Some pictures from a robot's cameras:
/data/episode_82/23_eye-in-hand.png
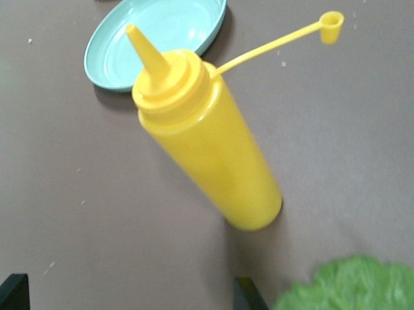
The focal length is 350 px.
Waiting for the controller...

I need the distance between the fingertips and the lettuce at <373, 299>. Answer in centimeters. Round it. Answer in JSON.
{"answer_cm": 14}
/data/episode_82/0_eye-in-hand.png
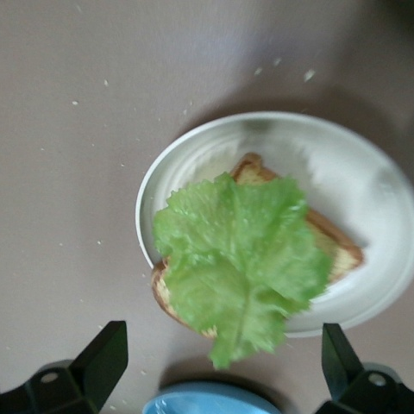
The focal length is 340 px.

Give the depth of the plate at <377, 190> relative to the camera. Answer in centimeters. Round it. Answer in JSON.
{"answer_cm": 22}
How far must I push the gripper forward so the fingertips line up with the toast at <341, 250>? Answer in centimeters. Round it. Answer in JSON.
{"answer_cm": 8}
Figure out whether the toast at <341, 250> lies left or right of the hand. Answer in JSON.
{"answer": "right"}
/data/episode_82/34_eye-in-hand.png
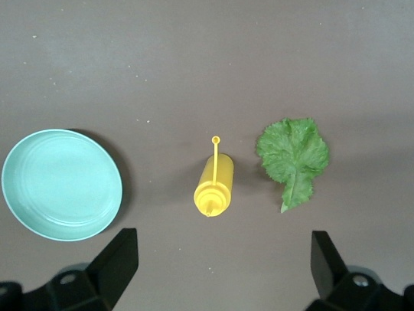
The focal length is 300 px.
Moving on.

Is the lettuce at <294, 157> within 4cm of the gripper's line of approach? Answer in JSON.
{"answer": false}
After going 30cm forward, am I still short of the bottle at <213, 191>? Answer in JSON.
{"answer": false}
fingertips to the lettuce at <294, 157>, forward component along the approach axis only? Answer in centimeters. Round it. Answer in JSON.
{"answer_cm": 34}
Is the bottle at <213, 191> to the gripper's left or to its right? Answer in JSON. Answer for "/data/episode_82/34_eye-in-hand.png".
{"answer": "left"}
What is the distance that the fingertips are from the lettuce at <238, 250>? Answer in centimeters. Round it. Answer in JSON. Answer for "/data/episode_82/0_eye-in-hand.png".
{"answer_cm": 5}
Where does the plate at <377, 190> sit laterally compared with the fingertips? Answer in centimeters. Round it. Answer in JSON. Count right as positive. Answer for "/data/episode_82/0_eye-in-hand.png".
{"right_cm": 10}
